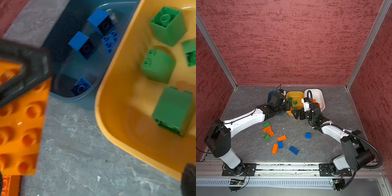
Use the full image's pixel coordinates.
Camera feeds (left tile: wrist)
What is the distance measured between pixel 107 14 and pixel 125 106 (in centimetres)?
16.7

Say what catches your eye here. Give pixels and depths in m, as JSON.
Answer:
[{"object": "orange brick", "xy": [14, 131], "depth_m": 0.106}]

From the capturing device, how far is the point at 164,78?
0.826 feet

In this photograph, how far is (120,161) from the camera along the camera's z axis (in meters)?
0.252

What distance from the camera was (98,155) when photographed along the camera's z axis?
0.269m

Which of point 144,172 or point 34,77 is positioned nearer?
point 34,77

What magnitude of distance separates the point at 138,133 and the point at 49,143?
15.4cm

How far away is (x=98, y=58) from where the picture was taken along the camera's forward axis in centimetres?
33.8

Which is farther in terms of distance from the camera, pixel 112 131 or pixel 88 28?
pixel 88 28

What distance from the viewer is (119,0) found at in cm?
36.2

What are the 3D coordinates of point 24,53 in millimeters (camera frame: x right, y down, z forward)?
(-38, -22, 91)

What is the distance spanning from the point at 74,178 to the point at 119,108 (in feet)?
0.365

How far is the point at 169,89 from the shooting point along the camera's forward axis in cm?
21.8

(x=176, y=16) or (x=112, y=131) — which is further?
(x=176, y=16)

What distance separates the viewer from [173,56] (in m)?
0.268

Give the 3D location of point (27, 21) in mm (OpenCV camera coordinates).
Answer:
(-226, -228, 552)

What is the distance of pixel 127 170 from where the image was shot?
244 mm

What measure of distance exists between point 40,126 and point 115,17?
308 mm
